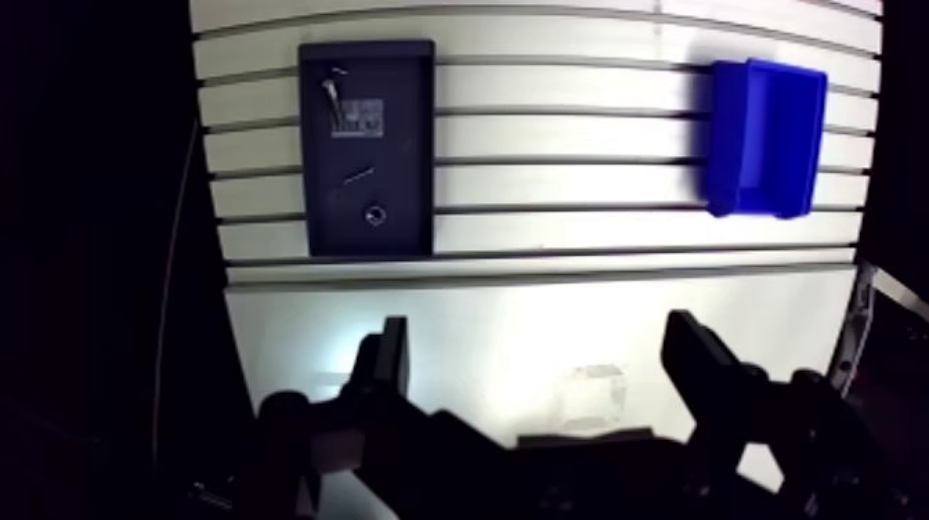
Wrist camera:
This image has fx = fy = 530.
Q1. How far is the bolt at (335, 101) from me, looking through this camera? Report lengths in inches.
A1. 18.8 in

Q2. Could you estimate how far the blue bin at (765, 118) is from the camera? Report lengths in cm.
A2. 49.3 cm

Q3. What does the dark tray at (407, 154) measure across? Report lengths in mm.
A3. 127 mm

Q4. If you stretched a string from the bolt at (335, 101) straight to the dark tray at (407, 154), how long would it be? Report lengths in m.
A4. 0.087 m

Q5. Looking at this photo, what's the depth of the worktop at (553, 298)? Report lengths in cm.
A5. 56.2 cm

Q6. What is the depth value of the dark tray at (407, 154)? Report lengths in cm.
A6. 50.6 cm

